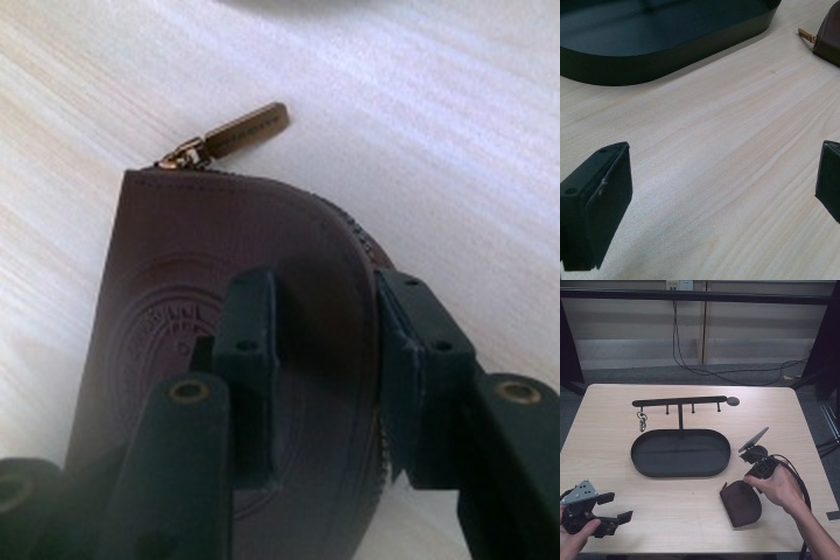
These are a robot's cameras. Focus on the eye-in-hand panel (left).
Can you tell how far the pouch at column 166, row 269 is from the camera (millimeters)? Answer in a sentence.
The pouch at column 166, row 269 appears at a camera distance of 110 millimeters.
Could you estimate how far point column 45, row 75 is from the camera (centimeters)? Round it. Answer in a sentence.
Looking through the camera, point column 45, row 75 is about 15 centimeters away.
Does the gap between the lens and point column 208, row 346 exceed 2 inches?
yes
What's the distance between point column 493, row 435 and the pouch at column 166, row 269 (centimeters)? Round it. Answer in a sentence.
The Euclidean distance from point column 493, row 435 to the pouch at column 166, row 269 measures 7 centimeters.
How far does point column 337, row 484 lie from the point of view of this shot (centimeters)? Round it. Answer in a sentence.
In camera coordinates, point column 337, row 484 has a depth of 10 centimeters.
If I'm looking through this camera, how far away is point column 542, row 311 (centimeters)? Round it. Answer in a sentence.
The camera sees point column 542, row 311 at a depth of 14 centimeters.
